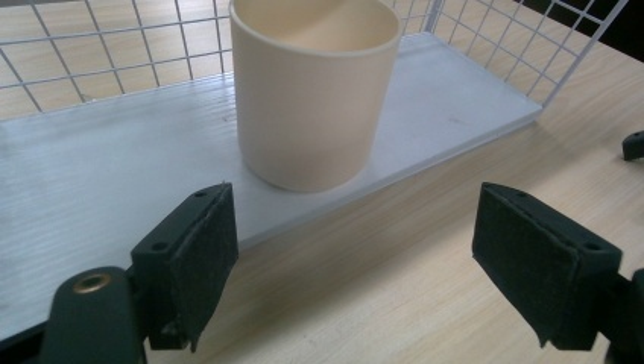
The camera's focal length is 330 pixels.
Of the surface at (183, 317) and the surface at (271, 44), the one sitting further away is the surface at (271, 44).
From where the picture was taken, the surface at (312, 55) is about 0.130 m away.
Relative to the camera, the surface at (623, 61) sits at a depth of 0.421 m.
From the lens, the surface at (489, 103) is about 0.289 m away.
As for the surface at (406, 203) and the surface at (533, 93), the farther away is the surface at (533, 93).
